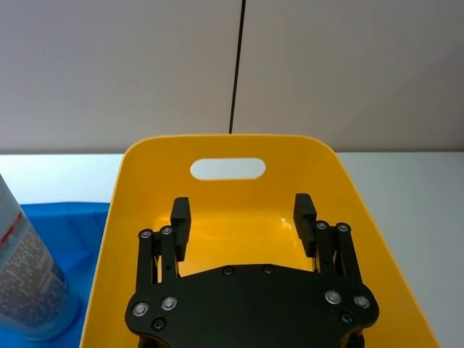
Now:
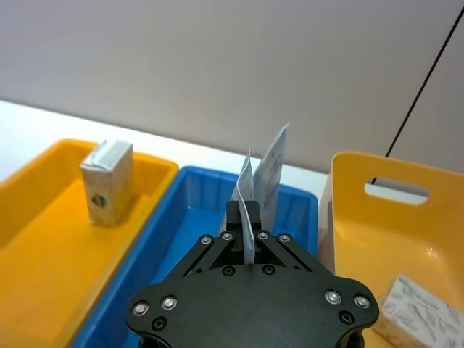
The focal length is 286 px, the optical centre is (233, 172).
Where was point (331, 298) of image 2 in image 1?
on the gripper
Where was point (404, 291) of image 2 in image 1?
hidden
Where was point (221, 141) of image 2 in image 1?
[25, 141]
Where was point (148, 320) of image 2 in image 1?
on the gripper
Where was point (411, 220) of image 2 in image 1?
[257, 194]
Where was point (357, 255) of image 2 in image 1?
[202, 255]
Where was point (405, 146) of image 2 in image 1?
[248, 103]
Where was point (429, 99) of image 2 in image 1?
[254, 43]
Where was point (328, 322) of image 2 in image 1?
on the gripper
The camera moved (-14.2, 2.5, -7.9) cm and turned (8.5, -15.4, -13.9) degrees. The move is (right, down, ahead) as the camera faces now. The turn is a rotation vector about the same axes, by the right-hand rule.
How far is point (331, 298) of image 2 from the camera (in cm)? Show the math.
Match in image 1: it moves with the camera, so can't triangulate
Estimated depth ≈ 10.3 cm
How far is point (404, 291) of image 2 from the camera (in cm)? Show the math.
Match in image 1: hidden, so can't triangulate
Estimated depth ≈ 29.6 cm
